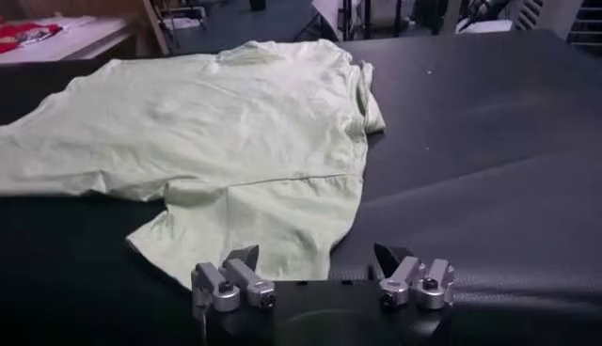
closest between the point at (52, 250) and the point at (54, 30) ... the point at (52, 250)
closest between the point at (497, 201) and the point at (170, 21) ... the point at (497, 201)
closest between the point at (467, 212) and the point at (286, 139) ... the point at (467, 212)
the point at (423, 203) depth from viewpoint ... 11.1 inches
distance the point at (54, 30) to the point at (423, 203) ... 47.7 inches
